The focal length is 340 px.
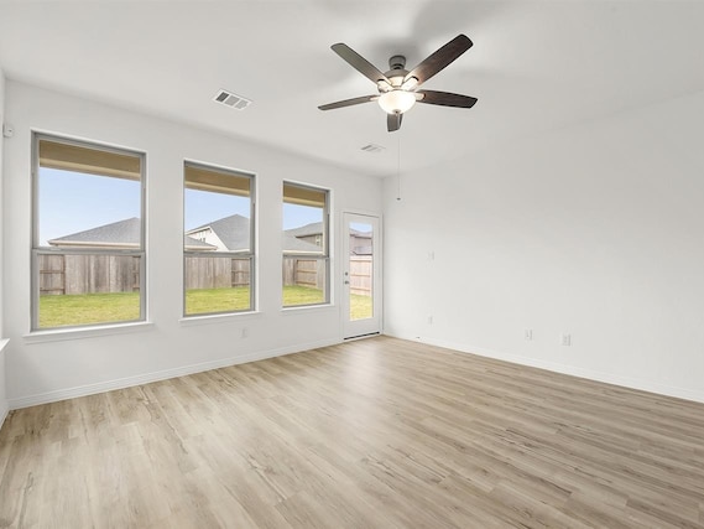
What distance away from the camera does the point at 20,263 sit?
117 inches

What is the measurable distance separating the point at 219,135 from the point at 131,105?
0.94 meters

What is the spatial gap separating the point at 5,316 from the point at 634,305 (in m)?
5.87

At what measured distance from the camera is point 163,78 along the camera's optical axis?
9.50ft

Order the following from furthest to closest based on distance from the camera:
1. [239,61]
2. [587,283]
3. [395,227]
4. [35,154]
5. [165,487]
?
[395,227], [587,283], [35,154], [239,61], [165,487]

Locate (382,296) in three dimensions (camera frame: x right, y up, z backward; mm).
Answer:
(558, -576, -6052)

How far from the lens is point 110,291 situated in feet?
11.5

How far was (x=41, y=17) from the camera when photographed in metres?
2.21

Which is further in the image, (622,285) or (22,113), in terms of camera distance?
(622,285)

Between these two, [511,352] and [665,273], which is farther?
[511,352]

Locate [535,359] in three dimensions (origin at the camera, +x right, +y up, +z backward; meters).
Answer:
(2.27, -1.18, -4.16)

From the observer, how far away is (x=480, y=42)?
2.37 m

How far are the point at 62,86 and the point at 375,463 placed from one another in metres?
4.02

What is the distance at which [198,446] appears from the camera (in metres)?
2.36

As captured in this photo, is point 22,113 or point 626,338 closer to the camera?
point 22,113

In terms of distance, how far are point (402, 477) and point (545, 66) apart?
3.15 m

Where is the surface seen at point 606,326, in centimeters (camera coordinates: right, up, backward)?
(277, -67, -364)

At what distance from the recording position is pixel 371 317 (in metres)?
5.91

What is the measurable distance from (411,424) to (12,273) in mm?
3580

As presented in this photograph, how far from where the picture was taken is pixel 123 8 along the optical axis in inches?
83.2

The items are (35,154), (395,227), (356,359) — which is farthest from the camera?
(395,227)

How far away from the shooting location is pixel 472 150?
4.68 meters

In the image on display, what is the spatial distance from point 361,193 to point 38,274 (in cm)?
419
